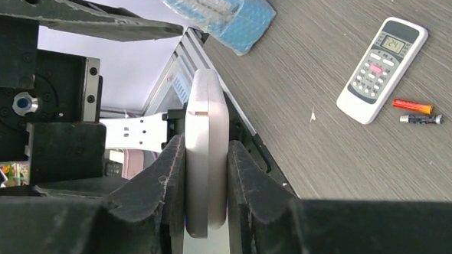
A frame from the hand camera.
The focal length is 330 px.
1. Looking at this picture, how long is the white remote control (inches)?
around 5.2 inches
2. Tell me if the white remote control would slide into a 4 inches opening without touching the sides.
yes
3. Give an estimate of the distance between the white remote control at x=401, y=37 and the red-orange battery at x=424, y=108. [inches]
around 3.5 inches
4. From where this photo was taken, how far away is the red-orange battery (inches)?
around 14.8 inches
